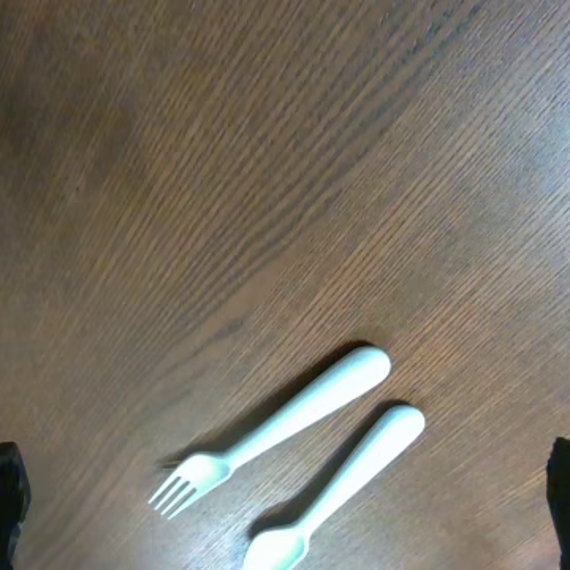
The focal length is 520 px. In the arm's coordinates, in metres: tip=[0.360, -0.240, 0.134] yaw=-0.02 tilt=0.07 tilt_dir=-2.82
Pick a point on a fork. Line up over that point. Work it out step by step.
Fork: at (358, 372)
Going straight down, the gripper lands at: (296, 222)
Gap right in the image ≈ 0.031 m
Gap up in the image ≈ -0.072 m
Image right, in the arm's axes = (cos(yaw), sin(yaw)) = (cos(-0.02), sin(-0.02)) = (1.000, -0.020)
Image up, in the arm's axes = (-sin(yaw), cos(yaw)) = (0.020, 1.000)
Move = gap right · image right + gap up · image up = 0.031 · (1.000, -0.020) + (-0.072) · (0.020, 1.000) = (0.030, -0.073) m
New position = tip + move = (0.360, -0.240) + (0.030, -0.073) = (0.390, -0.313) m
Distance to move = √(0.030² + (-0.073)²) = 0.079 m
Lined up before the move (within 0.02 m)? 0.079 ≥ 0.02, so no
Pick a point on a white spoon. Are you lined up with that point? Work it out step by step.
White spoon: at (281, 543)
Going straight down, the gripper lands at: (296, 222)
Gap right in the image ≈ -0.004 m
Gap up in the image ≈ -0.200 m
Image right, in the arm's axes = (cos(yaw), sin(yaw)) = (cos(-0.02), sin(-0.02)) = (1.000, -0.020)
Image up, in the arm's axes = (-sin(yaw), cos(yaw)) = (0.020, 1.000)
Move = gap right · image right + gap up · image up = -0.004 · (1.000, -0.020) + (-0.200) · (0.020, 1.000) = (-0.008, -0.200) m
New position = tip + move = (0.360, -0.240) + (-0.008, -0.200) = (0.352, -0.440) m
Distance to move = √((-0.008)² + (-0.200)²) = 0.200 m
Lined up (within 0.02 m)? 0.200 ≥ 0.02, so no
